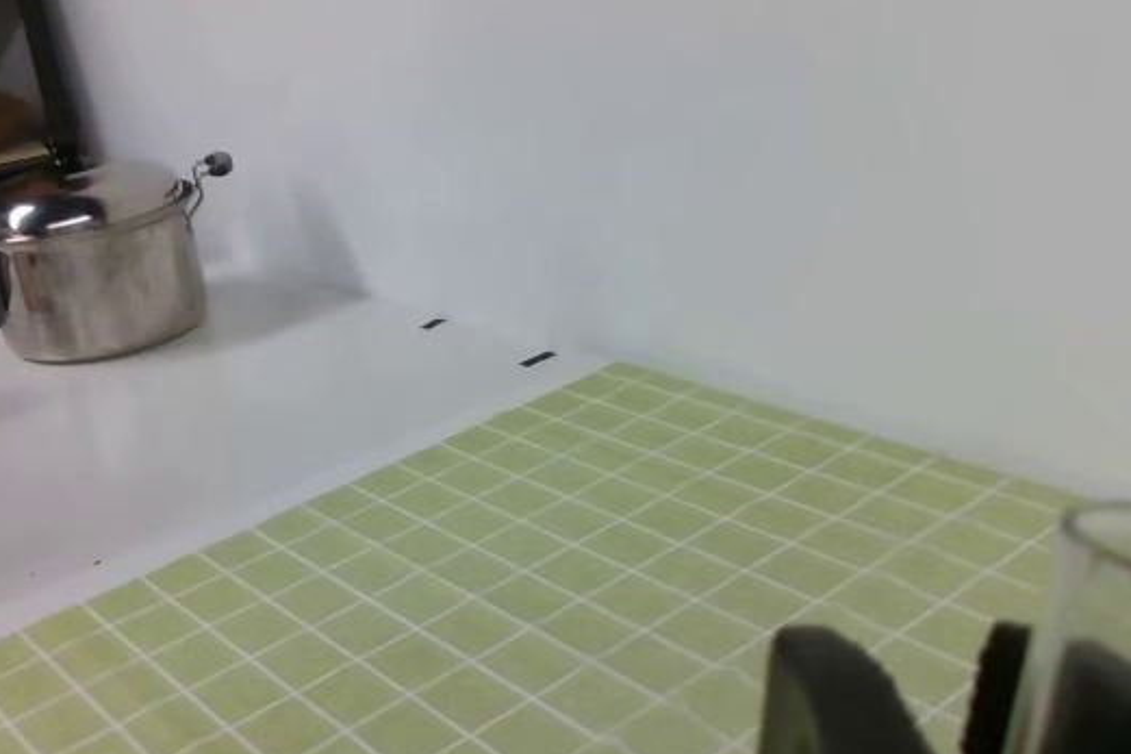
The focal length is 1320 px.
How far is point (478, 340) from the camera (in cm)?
108.5
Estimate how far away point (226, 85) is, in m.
1.30
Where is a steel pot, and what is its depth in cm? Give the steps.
Location: (85, 257)
Edges: (83, 172), (110, 355)
Apparent span = sqrt((110 - 83)**2 + (355 - 172)**2) = 185 px
Physical span ~ 16.0 cm
Distance = focal length * physical span / apparent span = 1320 * 16.0 / 185 = 114.2 cm
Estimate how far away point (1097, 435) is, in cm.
72.7
